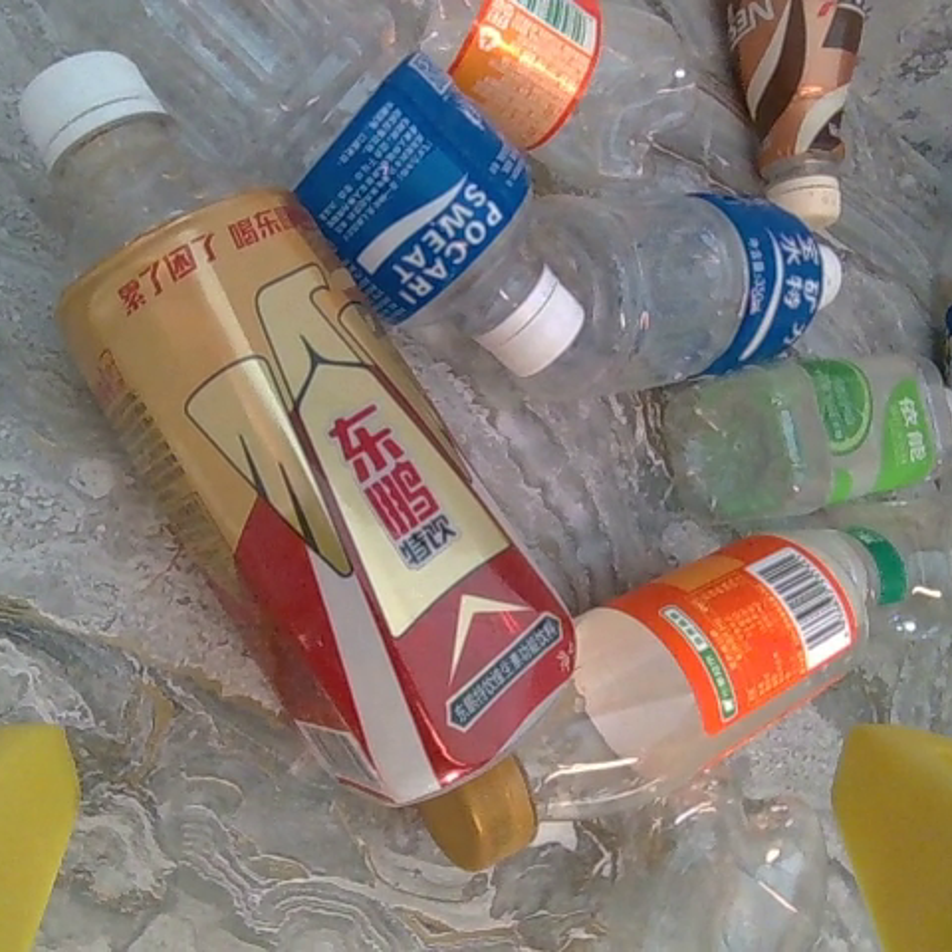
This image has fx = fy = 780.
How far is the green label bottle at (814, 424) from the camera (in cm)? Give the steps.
Real size ~ 5.4 cm
Edge pixels: (798, 360), (834, 504)
Apparent size = sqrt((834 - 798)**2 + (504 - 360)**2) = 148 px
Distance from the camera = focal length * real size / apparent size = 780 * 5.4 / 148 = 28.5 cm
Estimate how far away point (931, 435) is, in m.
0.318
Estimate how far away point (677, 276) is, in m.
0.243
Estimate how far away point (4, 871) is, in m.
0.081
